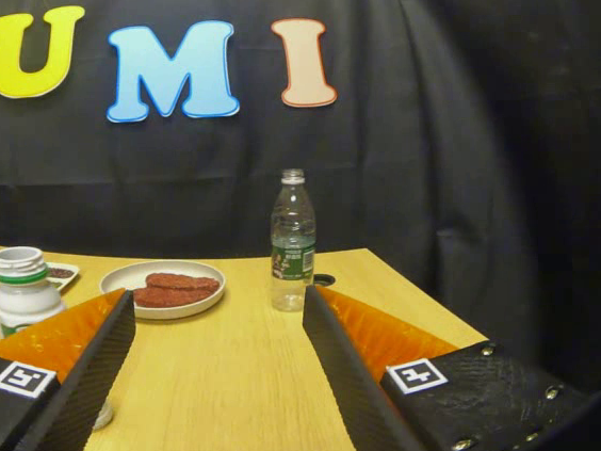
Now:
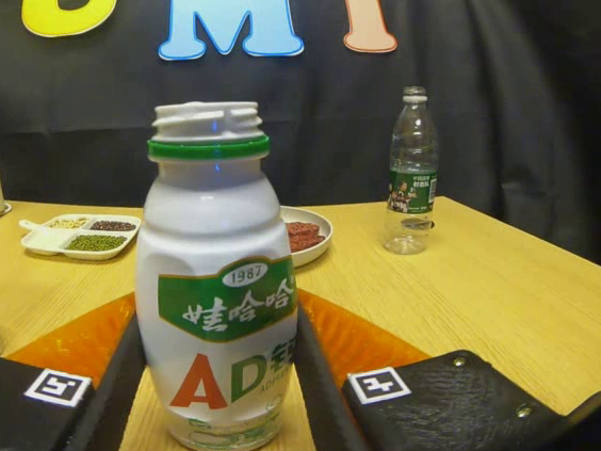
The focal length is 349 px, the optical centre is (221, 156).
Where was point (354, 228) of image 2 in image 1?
[262, 282]
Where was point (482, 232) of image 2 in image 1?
[375, 291]
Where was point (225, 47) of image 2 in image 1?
[166, 110]
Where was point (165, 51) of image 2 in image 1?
[113, 114]
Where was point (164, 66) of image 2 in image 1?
[112, 128]
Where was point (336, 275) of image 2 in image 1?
[214, 328]
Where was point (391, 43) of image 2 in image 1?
[330, 95]
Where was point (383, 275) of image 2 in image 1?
[259, 329]
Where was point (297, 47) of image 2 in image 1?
[233, 107]
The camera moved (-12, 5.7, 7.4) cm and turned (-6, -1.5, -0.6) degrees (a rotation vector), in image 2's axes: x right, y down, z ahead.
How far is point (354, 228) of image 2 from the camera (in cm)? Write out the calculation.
In image 1: (262, 282)
Lens distortion: too large to triangulate
Depth ≈ 49.2 cm
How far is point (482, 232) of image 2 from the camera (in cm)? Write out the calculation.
In image 1: (375, 291)
Lens distortion: too large to triangulate
Depth ≈ 39.1 cm
